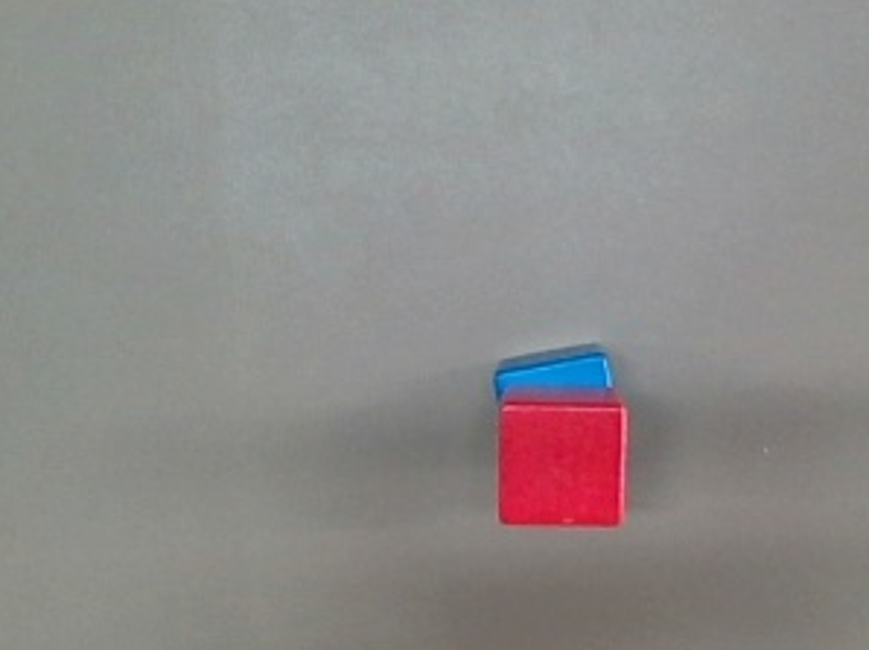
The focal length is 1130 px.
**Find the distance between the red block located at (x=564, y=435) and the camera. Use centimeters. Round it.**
44

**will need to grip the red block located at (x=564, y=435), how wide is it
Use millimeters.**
49

